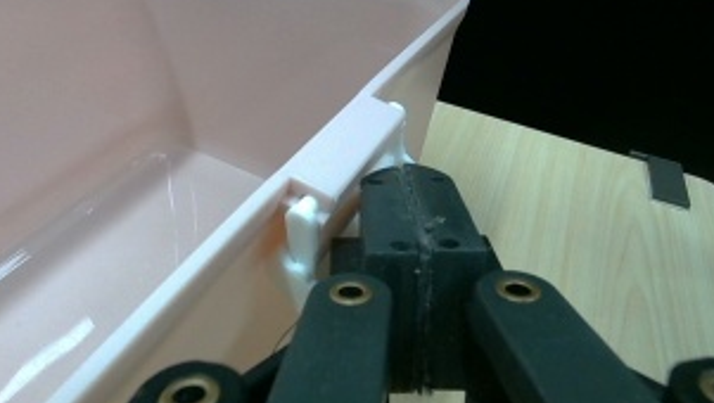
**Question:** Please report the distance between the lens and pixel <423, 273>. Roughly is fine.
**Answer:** Around 3 inches

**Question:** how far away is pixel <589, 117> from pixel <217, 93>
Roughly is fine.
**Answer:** Around 27 inches

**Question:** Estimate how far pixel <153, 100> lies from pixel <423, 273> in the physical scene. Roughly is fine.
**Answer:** Around 9 inches

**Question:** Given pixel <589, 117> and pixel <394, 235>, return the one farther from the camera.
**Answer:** Pixel <589, 117>

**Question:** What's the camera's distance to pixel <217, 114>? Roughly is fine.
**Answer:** Around 10 inches

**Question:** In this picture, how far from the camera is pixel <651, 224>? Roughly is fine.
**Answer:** Around 11 inches

